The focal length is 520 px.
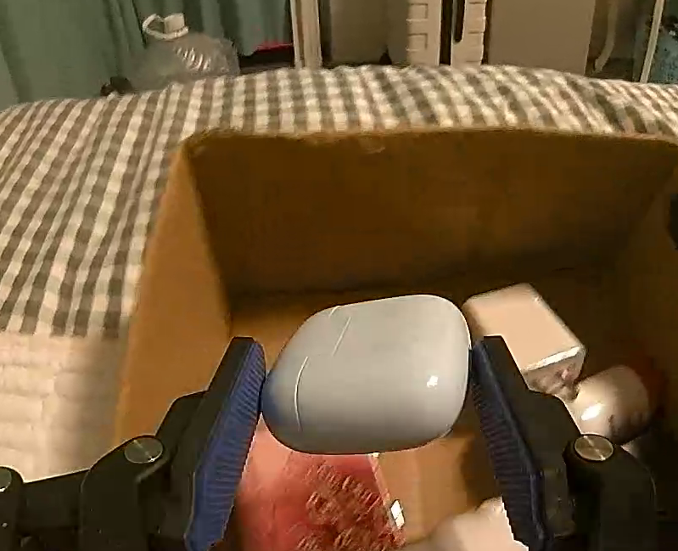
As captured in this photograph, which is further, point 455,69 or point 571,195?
point 455,69

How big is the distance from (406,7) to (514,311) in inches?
60.22

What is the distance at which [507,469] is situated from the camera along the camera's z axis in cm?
8.8

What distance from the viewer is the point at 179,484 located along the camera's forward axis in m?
0.075

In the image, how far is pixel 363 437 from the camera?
0.353 ft

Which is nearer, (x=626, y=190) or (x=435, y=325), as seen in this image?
(x=435, y=325)

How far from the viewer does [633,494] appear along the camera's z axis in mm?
65

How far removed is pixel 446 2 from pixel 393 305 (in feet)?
5.322

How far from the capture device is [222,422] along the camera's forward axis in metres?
0.091

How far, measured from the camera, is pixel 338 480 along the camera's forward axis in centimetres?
21.2

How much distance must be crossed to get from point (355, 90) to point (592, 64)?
1975 millimetres

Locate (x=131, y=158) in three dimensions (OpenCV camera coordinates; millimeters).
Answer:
(-151, -82, 352)

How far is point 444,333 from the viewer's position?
4.55 inches

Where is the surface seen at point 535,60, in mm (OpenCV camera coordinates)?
(694, -747, 1635)

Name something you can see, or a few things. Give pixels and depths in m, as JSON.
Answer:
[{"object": "red packet", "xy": [314, 512], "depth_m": 0.205}, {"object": "open cardboard box", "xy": [428, 189], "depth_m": 0.213}, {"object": "pale blue earbud case", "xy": [369, 373], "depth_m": 0.108}]

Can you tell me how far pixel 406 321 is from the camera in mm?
119

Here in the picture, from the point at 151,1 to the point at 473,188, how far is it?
2.093m

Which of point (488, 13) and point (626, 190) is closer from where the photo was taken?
point (626, 190)
